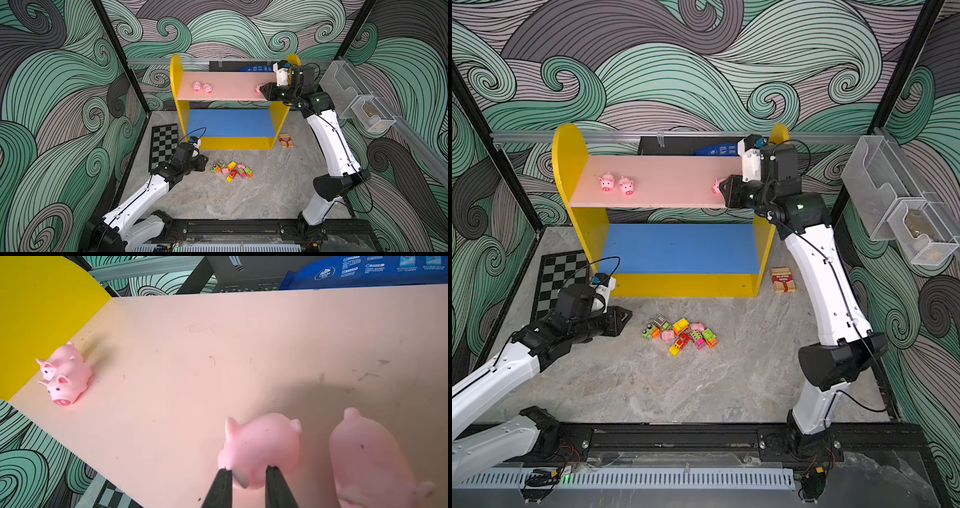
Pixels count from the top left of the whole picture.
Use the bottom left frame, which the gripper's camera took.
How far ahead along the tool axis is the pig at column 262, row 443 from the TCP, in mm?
8 millimetres
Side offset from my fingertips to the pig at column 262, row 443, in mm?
right by 8 millimetres
